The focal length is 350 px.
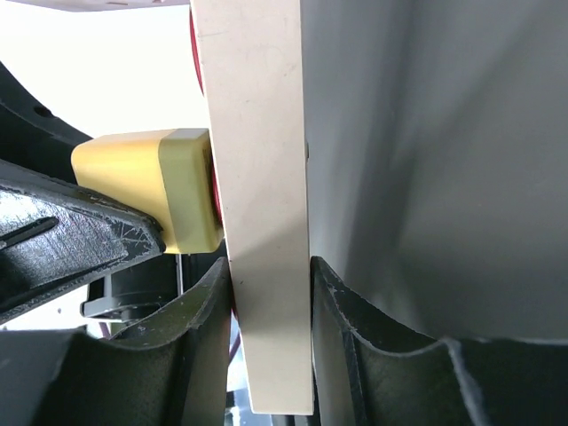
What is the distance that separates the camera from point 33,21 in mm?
469

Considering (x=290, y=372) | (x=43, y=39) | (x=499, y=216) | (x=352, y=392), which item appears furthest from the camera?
(x=43, y=39)

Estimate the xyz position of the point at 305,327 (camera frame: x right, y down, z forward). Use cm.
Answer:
(0.8, 4.2, 13.2)

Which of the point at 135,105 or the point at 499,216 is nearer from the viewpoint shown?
the point at 499,216

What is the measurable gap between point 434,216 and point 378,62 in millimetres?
64

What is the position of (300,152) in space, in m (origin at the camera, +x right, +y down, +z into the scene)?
(0.005, -0.019, 0.103)

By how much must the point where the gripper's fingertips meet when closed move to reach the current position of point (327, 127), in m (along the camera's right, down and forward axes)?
(0.026, -0.066, 0.032)

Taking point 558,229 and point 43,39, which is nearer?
point 558,229

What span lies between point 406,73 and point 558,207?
2.57 inches

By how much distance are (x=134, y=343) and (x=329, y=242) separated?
0.13 metres

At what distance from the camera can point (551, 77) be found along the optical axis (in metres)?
0.07

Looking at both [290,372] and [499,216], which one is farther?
[290,372]

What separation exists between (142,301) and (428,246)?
0.23m

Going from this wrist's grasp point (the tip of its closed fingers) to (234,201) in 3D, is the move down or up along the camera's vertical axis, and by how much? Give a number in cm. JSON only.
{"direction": "up", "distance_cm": 2.5}

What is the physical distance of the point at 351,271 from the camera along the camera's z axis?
16.2 cm

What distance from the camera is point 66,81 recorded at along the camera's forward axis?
517 millimetres

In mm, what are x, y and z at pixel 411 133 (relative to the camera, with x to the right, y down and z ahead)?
(42, -27, 114)

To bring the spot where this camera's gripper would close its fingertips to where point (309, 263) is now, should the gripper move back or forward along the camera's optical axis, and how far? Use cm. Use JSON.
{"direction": "back", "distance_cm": 2.9}

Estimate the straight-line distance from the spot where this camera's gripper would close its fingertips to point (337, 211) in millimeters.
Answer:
46

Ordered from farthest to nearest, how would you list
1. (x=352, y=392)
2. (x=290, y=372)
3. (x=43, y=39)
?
1. (x=43, y=39)
2. (x=290, y=372)
3. (x=352, y=392)

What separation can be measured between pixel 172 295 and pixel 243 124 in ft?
0.74

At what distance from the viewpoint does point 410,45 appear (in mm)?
111

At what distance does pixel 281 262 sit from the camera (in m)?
0.12

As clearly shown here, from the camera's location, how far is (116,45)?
1.624 ft

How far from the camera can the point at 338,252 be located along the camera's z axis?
17.6 cm

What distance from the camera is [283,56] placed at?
0.09m

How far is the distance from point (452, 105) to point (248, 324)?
100mm
